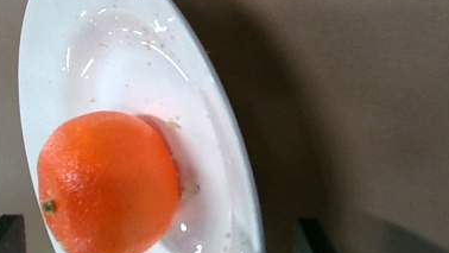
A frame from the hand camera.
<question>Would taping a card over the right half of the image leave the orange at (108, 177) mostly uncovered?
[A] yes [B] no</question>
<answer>A</answer>
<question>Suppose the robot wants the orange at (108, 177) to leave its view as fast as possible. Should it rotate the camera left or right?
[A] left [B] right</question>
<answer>B</answer>
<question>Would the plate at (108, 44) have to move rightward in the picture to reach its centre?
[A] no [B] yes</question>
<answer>B</answer>
